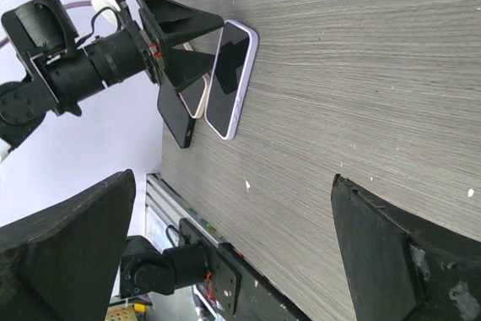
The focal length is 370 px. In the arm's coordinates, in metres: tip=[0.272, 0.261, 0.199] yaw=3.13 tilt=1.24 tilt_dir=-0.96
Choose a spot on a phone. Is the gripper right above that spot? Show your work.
Phone: at (237, 46)
Going straight down, the gripper lands at: (470, 166)
Error right in the picture ≈ -0.271 m
Error up in the picture ≈ 0.134 m
Picture right, in the arm's axes = (cos(yaw), sin(yaw)) = (cos(3.13), sin(3.13)) = (-1.000, 0.012)
Picture up, in the arm's axes = (-sin(yaw), cos(yaw)) = (-0.012, -1.000)
Move = error right * picture right + error up * picture up = -0.271 * (-1.000, 0.012) + 0.134 * (-0.012, -1.000) = (0.269, -0.137) m
Target = tip + move = (0.272, 0.261) + (0.269, -0.137) = (0.541, 0.124) m
Distance to move = sqrt(0.269^2 + (-0.137)^2) = 0.302 m
Lined up (within 0.02 m)? 0.302 >= 0.02, so no
